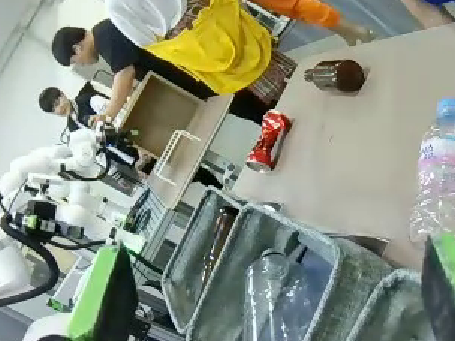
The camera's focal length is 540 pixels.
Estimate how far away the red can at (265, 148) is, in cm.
108.9
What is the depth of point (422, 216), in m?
0.479
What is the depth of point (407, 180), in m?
0.616
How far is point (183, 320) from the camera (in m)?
0.849
